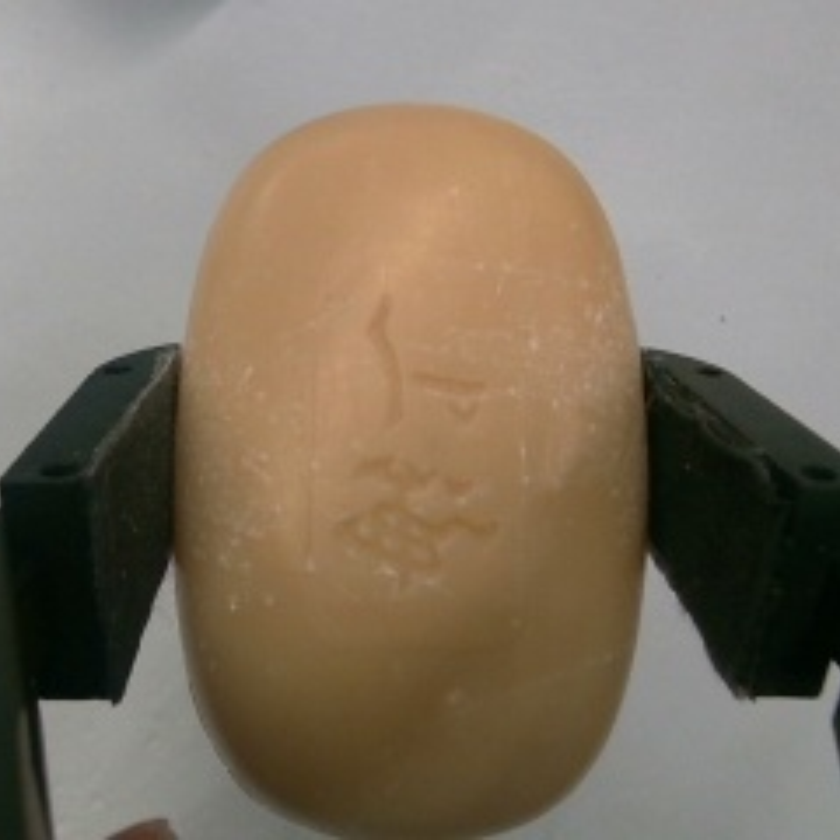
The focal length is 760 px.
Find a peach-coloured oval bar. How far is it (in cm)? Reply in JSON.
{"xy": [411, 414], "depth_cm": 8.5}
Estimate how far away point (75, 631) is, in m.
0.08
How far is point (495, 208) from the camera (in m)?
0.09
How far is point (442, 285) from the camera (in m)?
0.09
